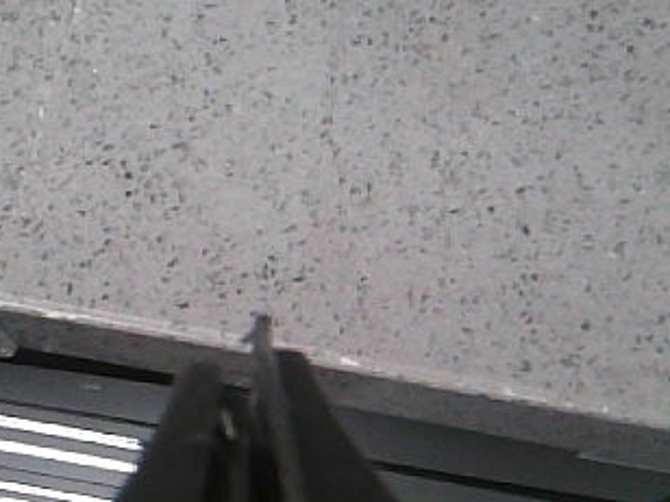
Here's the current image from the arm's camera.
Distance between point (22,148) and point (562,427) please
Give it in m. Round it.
about 0.16 metres
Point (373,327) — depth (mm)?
about 276 millimetres
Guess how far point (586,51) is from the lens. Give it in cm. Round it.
about 31 centimetres
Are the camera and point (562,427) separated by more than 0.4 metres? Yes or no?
no
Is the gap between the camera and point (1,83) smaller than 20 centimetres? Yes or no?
no
